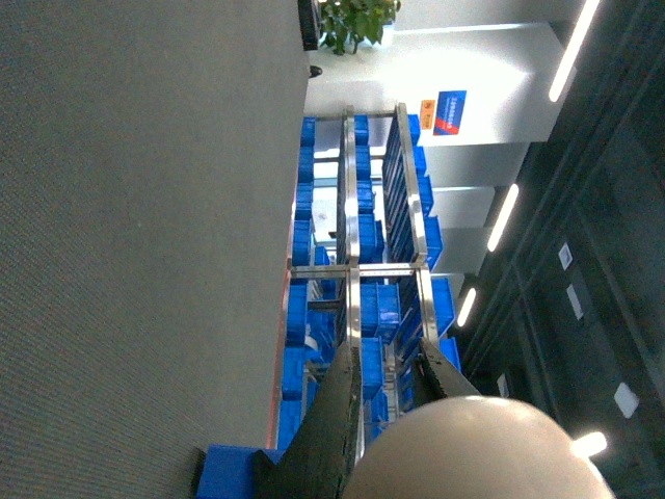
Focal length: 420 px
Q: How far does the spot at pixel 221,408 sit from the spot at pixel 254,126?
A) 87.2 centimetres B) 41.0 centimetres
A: B) 41.0 centimetres
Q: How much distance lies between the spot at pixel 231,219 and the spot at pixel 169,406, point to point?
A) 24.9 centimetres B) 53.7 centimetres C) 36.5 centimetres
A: A) 24.9 centimetres
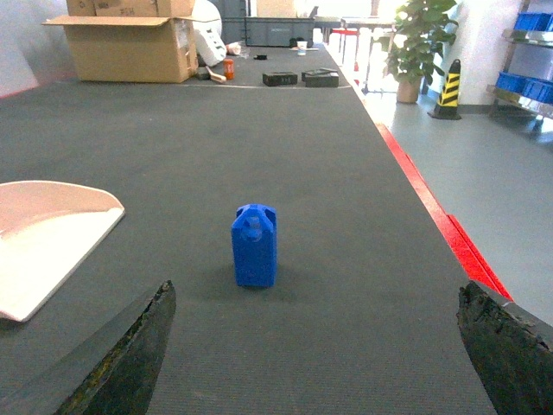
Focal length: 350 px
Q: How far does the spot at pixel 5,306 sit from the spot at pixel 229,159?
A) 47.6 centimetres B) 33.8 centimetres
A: A) 47.6 centimetres
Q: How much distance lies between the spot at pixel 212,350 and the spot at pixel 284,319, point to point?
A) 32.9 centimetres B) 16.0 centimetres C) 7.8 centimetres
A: C) 7.8 centimetres
